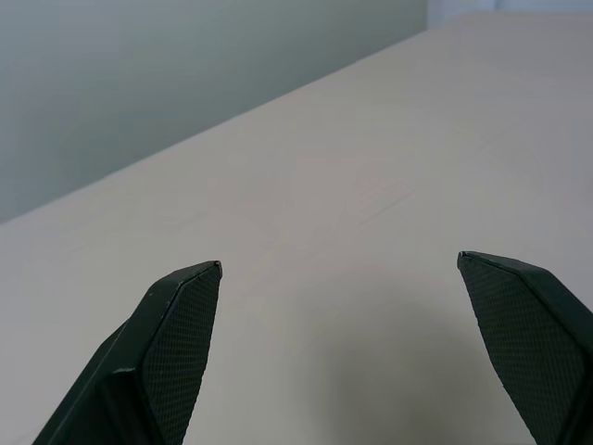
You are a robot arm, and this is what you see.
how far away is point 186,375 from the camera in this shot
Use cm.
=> 7.5
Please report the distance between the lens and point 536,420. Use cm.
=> 7.0
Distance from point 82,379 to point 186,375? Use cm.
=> 2.1
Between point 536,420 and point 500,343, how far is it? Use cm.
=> 1.7
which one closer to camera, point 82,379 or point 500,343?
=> point 82,379
